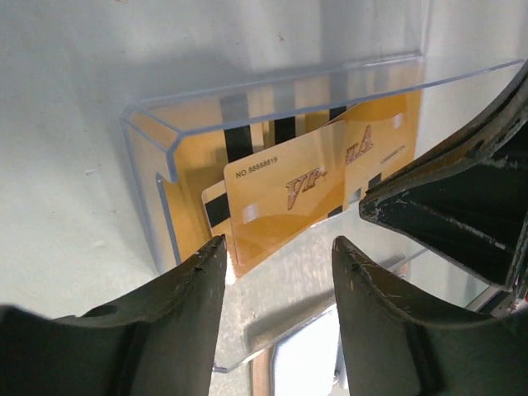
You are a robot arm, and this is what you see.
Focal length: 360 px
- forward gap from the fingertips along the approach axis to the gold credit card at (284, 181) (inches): 1.5
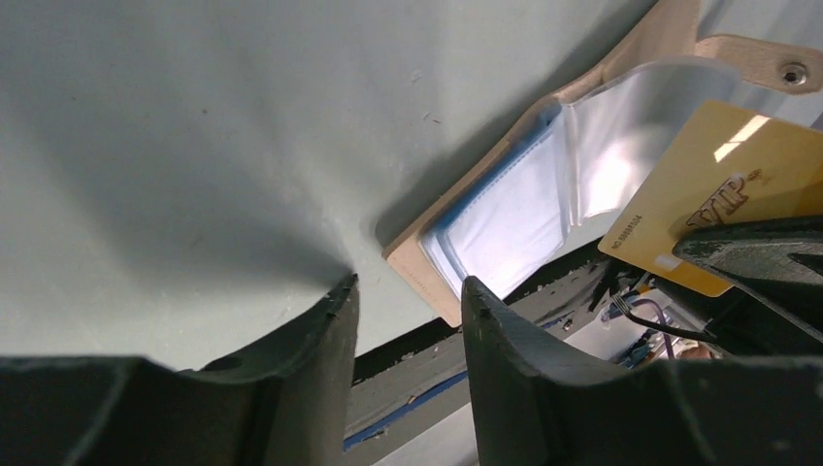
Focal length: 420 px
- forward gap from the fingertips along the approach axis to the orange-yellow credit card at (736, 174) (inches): 0.9
